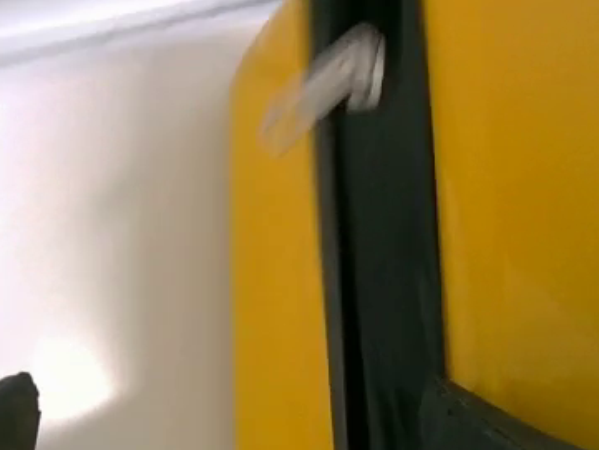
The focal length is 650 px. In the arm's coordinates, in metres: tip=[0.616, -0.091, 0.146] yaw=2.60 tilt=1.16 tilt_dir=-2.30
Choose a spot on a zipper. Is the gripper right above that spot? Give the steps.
Zipper: pixel (345, 75)
Where the gripper would land: (125, 431)
Gap right in the picture ≈ 0.024 m
Gap up in the picture ≈ 0.079 m
Picture right, in the arm's axes = (cos(yaw), sin(yaw)) = (cos(2.60), sin(2.60)) = (-0.857, 0.516)
Picture up, in the arm's axes = (-sin(yaw), cos(yaw)) = (-0.516, -0.857)
Move = gap right × picture right + gap up × picture up = 0.024 × (-0.857, 0.516) + 0.079 × (-0.516, -0.857) = (-0.061, -0.055) m
Target = tip + move = (0.616, -0.091) + (-0.061, -0.055) = (0.555, -0.146) m
Length of the move = √((-0.061)² + (-0.055)²) = 0.082 m
Lined up (within 0.02 m)? 0.082 ≥ 0.02, so no
